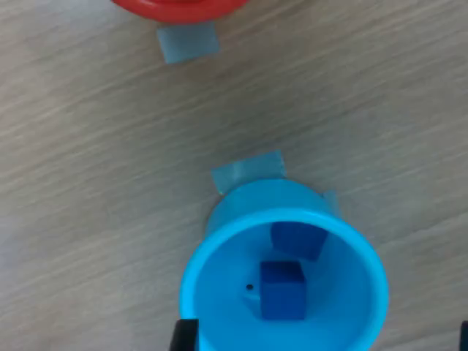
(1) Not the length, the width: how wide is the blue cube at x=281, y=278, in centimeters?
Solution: I'd say 2.7cm.
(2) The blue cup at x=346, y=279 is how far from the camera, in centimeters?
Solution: That's 24.6cm.
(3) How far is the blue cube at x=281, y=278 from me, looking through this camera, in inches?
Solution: The camera is 10.4in from the blue cube at x=281, y=278.
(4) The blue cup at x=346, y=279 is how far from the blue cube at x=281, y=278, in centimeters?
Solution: Somewhere around 3.8cm.
